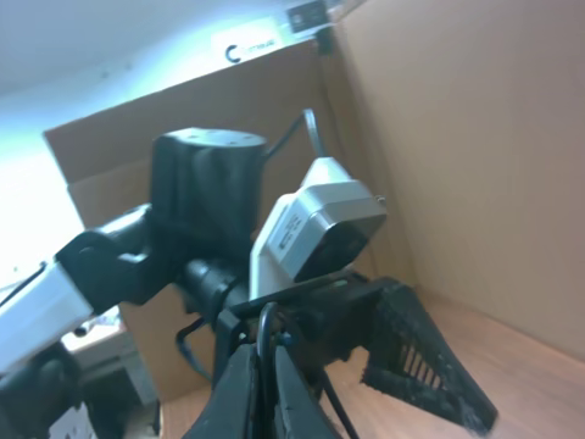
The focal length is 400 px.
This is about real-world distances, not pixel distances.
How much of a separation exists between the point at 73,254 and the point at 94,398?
2.21 m

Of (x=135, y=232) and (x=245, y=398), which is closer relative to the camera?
(x=245, y=398)

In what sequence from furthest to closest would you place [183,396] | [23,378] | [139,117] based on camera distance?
[183,396]
[139,117]
[23,378]

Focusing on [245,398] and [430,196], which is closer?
[245,398]

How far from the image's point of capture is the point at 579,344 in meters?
0.74

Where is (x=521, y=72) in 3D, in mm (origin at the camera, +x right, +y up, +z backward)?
(357, 231, -640)

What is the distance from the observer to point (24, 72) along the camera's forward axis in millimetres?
2027

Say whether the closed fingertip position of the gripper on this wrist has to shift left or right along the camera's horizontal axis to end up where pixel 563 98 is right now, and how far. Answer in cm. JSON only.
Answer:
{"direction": "right", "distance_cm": 39.9}

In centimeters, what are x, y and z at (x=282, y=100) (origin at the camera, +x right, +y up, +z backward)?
(-2.8, 30.7, -102.1)

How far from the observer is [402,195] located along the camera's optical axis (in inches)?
42.49

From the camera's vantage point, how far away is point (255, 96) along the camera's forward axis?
100.4 centimetres

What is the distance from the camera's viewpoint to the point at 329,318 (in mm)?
207

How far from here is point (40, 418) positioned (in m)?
0.38

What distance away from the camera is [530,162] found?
0.69m

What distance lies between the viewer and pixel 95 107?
215.4cm

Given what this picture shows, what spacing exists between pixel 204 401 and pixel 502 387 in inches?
25.98

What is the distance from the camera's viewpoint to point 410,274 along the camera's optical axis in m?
1.18

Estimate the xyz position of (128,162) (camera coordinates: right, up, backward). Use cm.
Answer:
(-40.6, 14.0, -95.0)

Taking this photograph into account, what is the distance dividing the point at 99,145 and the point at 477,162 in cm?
84.5

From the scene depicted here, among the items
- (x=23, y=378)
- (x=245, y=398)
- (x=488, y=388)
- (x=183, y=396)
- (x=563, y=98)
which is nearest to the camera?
(x=245, y=398)

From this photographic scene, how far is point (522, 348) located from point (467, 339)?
108mm

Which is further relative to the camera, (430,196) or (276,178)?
(276,178)

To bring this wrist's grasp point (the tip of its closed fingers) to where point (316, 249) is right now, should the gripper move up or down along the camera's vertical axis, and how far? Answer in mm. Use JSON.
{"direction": "up", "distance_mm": 21}

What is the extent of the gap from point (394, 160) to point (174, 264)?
872 mm

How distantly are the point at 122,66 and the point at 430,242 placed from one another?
6.425 ft

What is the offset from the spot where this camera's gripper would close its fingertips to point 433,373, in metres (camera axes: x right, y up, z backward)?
(0.079, -0.045, -0.115)

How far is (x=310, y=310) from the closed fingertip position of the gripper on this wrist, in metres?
0.11
